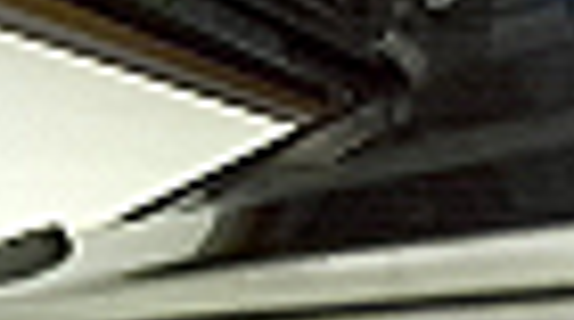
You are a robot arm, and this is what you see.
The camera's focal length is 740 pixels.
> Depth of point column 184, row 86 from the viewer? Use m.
Point column 184, row 86 has a depth from the camera of 0.760 m.
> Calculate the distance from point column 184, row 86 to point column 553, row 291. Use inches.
From point column 184, row 86 to point column 553, row 291 it is 23.5 in.
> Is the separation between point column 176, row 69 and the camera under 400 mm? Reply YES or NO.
NO
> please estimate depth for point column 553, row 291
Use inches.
Looking through the camera, point column 553, row 291 is about 7.9 in away.
